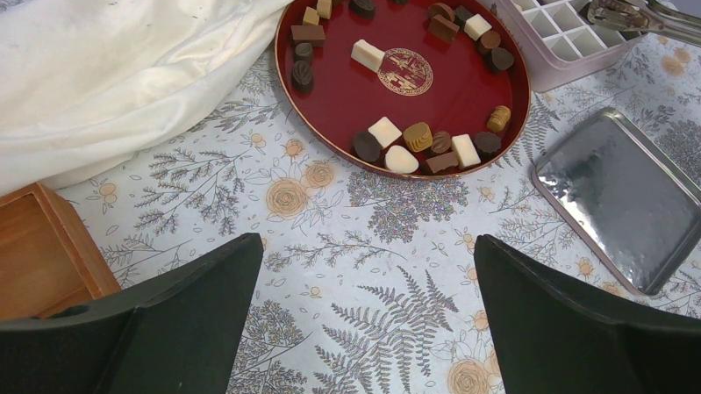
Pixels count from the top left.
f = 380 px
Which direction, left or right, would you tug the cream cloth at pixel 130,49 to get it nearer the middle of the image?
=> right
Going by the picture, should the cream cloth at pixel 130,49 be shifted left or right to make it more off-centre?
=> left
